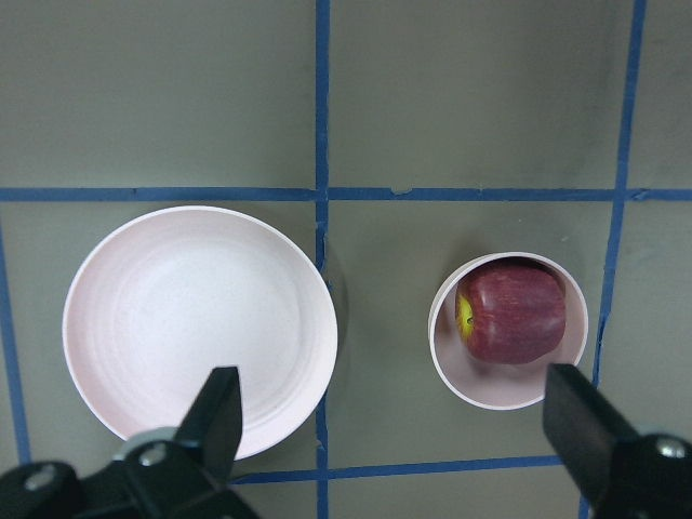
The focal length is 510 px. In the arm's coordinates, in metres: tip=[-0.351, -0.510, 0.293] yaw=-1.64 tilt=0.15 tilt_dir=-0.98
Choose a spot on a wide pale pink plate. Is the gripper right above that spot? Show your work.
Wide pale pink plate: pixel (193, 289)
Where the gripper would land: (340, 269)
Gap right in the picture ≈ -0.116 m
Gap up in the picture ≈ -0.012 m
Picture right, in the arm's axes = (cos(yaw), sin(yaw)) = (cos(-1.64), sin(-1.64)) = (-0.069, -0.998)
Picture up, in the arm's axes = (-sin(yaw), cos(yaw)) = (0.998, -0.069)
Move = gap right · picture right + gap up · picture up = -0.116 · (-0.069, -0.998) + (-0.012) · (0.998, -0.069) = (-0.004, 0.117) m
Target = tip + move = (-0.351, -0.510) + (-0.004, 0.117) = (-0.355, -0.393) m
Length of the move = √((-0.004)² + 0.117²) = 0.117 m
Lined up (within 0.02 m)? 0.117 ≥ 0.02, so no
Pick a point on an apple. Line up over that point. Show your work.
Apple: pixel (510, 302)
Where the gripper would land: (340, 269)
Gap right in the picture ≈ 0.120 m
Gap up in the picture ≈ -0.018 m
Picture right, in the arm's axes = (cos(yaw), sin(yaw)) = (cos(-1.64), sin(-1.64)) = (-0.069, -0.998)
Picture up, in the arm's axes = (-sin(yaw), cos(yaw)) = (0.998, -0.069)
Move = gap right · picture right + gap up · picture up = 0.120 · (-0.069, -0.998) + (-0.018) · (0.998, -0.069) = (-0.026, -0.119) m
Target = tip + move = (-0.351, -0.510) + (-0.026, -0.119) = (-0.377, -0.629) m
Length of the move = √((-0.026)² + (-0.119)²) = 0.122 m
Already lined up (within 0.02 m)? 0.122 ≥ 0.02, so no
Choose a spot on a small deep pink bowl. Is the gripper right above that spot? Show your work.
Small deep pink bowl: pixel (491, 386)
Where the gripper would land: (340, 269)
Gap right in the picture ≈ 0.118 m
Gap up in the picture ≈ -0.093 m
Picture right, in the arm's axes = (cos(yaw), sin(yaw)) = (cos(-1.64), sin(-1.64)) = (-0.069, -0.998)
Picture up, in the arm's axes = (-sin(yaw), cos(yaw)) = (0.998, -0.069)
Move = gap right · picture right + gap up · picture up = 0.118 · (-0.069, -0.998) + (-0.093) · (0.998, -0.069) = (-0.101, -0.111) m
Target = tip + move = (-0.351, -0.510) + (-0.101, -0.111) = (-0.452, -0.621) m
Length of the move = √((-0.101)² + (-0.111)²) = 0.150 m
Lined up (within 0.02 m)? 0.150 ≥ 0.02, so no
